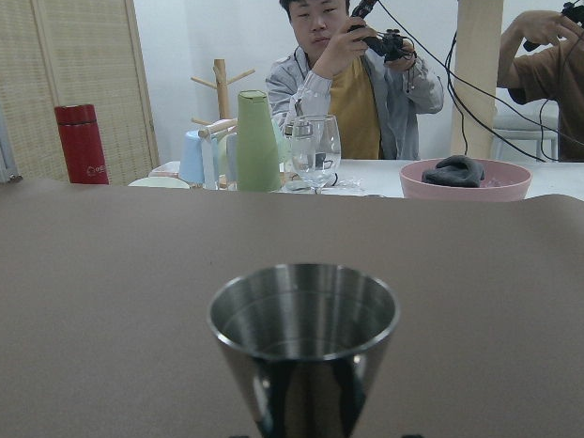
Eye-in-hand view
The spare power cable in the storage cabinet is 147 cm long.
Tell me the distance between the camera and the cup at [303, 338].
Its depth is about 0.134 m.

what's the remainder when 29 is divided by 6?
The remainder is 5.

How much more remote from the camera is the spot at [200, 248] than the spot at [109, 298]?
by 0.089 m

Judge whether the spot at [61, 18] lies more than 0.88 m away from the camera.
yes

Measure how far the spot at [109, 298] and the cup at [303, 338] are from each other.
Estimated: 0.271 m.

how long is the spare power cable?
147 cm.

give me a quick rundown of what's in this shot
A shiny metal cup is on a brown table, with a white table of cups, a glass and a pink basin behind it, and people holding dark devices in the background.

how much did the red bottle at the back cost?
Can't tell from a photo.

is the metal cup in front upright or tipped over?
Upright.

